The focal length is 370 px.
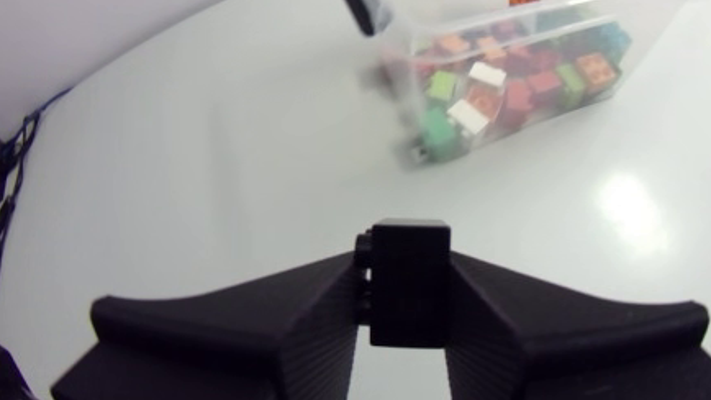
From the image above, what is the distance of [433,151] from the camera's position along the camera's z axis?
303 millimetres

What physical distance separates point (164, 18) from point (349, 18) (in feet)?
1.031

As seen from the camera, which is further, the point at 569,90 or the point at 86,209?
the point at 86,209

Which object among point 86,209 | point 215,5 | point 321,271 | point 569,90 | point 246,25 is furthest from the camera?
point 215,5

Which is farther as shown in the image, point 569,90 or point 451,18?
point 451,18

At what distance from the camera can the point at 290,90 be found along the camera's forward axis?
383 mm

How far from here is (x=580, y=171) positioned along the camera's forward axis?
0.292 metres

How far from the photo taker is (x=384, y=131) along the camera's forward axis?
1.128ft

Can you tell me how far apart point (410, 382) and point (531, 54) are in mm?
247

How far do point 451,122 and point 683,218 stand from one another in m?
0.254

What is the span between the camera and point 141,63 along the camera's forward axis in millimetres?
464

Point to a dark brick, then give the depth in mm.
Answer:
[402,282], 96 mm

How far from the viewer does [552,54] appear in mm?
205

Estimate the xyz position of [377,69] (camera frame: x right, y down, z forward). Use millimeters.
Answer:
(22, -137, 375)

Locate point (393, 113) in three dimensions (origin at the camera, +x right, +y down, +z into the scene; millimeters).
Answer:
(37, -83, 349)

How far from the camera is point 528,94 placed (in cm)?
25.0

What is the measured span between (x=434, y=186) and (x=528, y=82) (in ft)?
0.393

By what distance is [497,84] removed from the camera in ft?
0.732
